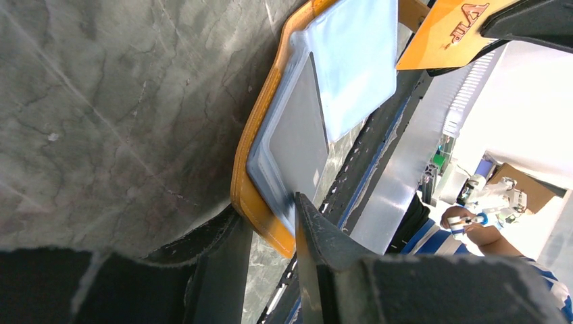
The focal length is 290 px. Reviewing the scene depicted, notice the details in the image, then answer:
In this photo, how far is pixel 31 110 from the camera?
0.242ft

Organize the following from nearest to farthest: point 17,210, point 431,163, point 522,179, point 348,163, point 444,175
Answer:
1. point 17,210
2. point 348,163
3. point 431,163
4. point 444,175
5. point 522,179

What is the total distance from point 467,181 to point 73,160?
1.068 m

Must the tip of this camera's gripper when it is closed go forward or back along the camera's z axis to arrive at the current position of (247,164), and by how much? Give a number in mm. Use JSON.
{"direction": "back", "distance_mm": 43}

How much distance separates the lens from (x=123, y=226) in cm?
10.9

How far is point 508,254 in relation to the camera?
957 millimetres

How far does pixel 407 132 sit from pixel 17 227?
405mm

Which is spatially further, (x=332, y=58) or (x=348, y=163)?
(x=348, y=163)

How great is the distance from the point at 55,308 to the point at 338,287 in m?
0.036

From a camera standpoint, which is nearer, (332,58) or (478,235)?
(332,58)

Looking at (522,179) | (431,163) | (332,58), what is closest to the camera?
(332,58)

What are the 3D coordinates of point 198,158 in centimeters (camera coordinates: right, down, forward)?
(-3.7, -0.2, 12.5)

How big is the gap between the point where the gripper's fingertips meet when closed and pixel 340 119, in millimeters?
75

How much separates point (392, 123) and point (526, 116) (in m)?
1.596

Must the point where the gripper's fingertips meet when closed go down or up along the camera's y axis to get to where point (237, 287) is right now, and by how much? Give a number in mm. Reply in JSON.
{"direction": "down", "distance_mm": 26}

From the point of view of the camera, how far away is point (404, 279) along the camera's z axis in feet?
0.103

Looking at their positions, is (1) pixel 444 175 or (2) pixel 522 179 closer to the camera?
(1) pixel 444 175

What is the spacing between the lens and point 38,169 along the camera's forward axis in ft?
0.262

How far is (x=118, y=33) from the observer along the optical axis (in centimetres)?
8.2

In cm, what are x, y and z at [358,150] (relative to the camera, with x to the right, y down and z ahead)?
(6.9, -1.3, 27.6)

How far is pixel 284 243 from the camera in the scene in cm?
15.0

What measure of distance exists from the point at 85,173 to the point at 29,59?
0.035 meters

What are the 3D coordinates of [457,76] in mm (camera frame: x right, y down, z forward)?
(321, -164, 541)

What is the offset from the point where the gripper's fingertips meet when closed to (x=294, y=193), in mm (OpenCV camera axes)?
(11, -2, 3)

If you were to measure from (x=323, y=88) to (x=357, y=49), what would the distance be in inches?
1.08

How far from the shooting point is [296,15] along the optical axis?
0.427 feet

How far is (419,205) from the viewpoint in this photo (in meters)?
1.090
